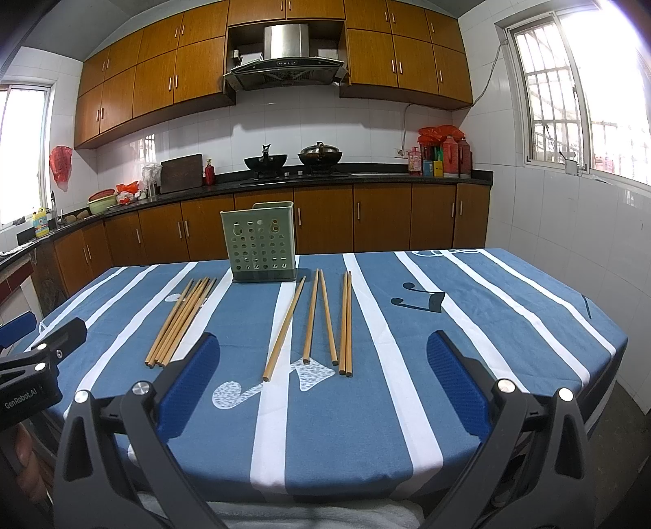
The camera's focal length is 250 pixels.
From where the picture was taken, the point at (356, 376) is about 25.4 cm away.
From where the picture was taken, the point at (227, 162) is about 190.5 cm away.
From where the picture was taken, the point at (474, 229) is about 177.3 cm away.
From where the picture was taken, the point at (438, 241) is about 177.5 cm away.
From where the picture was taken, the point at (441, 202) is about 166.1 cm away.
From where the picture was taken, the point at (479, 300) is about 37.9 cm away.
